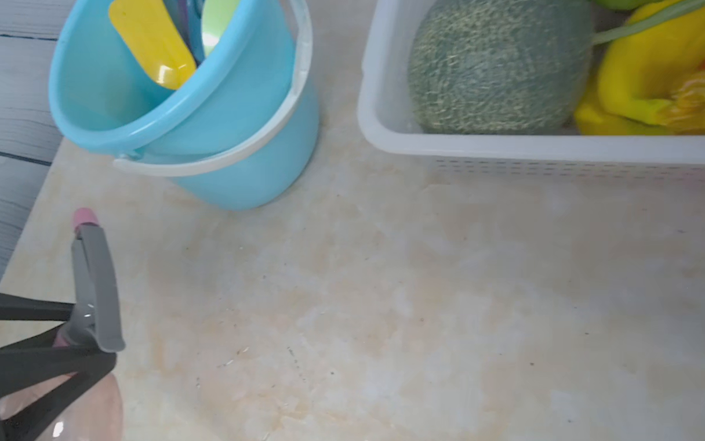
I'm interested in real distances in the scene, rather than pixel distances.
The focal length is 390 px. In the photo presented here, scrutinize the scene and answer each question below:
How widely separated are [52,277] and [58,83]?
31.6 centimetres

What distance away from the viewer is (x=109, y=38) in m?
0.34

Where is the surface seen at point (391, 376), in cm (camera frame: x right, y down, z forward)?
(2.9, 12.0, 32.1)

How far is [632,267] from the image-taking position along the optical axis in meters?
0.31

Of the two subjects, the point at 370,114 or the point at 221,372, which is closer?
the point at 370,114

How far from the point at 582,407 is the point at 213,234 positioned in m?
0.36

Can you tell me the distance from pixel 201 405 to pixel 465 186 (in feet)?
1.03

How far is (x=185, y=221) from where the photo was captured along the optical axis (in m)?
0.44

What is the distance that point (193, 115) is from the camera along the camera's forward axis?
265 mm

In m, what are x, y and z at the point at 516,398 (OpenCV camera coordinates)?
(0.115, 0.120, 0.295)

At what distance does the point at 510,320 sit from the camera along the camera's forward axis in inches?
12.37

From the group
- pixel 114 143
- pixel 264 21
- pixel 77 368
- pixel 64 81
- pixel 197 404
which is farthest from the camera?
pixel 197 404

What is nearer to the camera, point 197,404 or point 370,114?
point 370,114

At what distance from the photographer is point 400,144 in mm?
275

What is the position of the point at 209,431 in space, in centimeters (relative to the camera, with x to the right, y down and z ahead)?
(-13.9, 19.0, 34.5)

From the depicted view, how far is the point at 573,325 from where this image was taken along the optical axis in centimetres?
30.3

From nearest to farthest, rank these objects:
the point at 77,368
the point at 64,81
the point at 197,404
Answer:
the point at 77,368 → the point at 64,81 → the point at 197,404

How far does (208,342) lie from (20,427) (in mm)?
222

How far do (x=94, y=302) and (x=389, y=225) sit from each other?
0.824 ft

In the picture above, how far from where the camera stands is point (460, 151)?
262 mm

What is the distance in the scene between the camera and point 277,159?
353 millimetres

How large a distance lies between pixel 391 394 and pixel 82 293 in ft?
0.78
